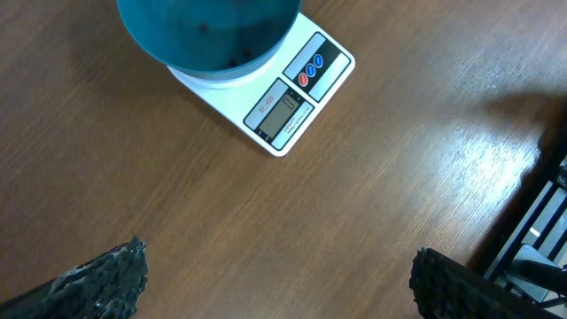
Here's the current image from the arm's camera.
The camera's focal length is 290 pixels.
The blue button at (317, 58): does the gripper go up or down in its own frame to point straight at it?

Go up.

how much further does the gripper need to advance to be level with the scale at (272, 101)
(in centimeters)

I'd say 25.6 cm.

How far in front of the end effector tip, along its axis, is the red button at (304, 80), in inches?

10.7 in from the fingertips.

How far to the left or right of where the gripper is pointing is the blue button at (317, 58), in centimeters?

It comes to 4.0 cm right.

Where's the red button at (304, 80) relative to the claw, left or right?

Going by the photo, right.

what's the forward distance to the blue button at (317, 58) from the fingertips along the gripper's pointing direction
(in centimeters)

28.5 cm in the pointing direction.

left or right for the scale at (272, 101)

Should be left.

